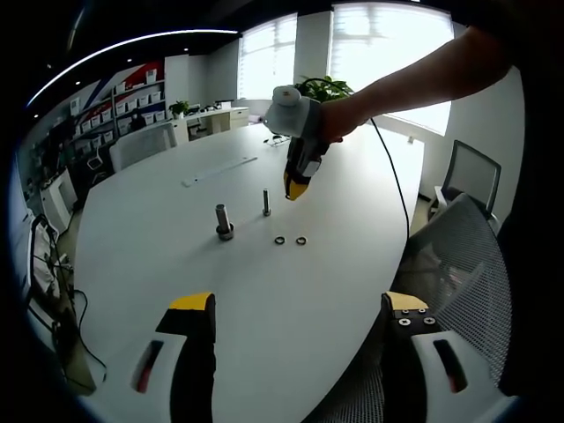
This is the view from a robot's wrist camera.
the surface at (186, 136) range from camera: 82.2 in.
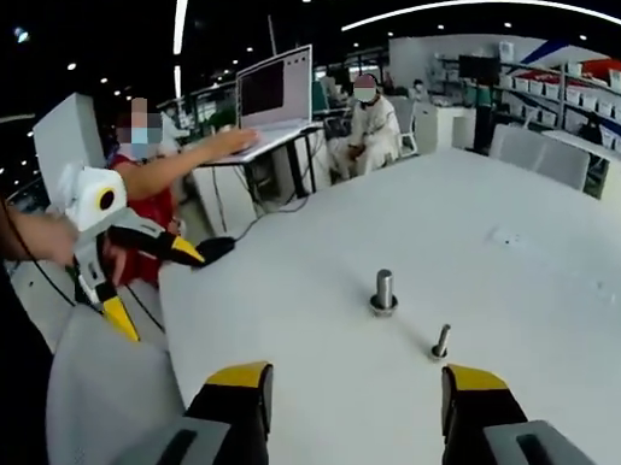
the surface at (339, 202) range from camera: 25.3 in.
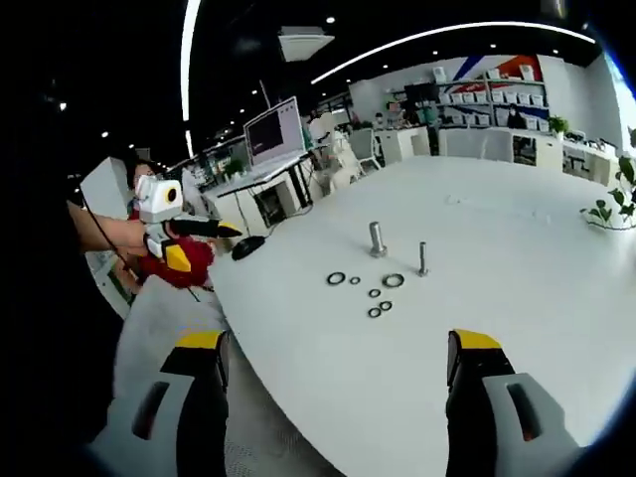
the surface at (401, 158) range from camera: 117.8 in.
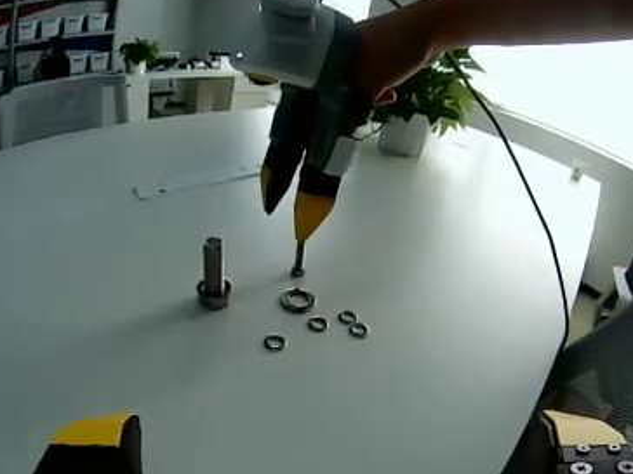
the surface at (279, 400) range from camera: 10.4 in.
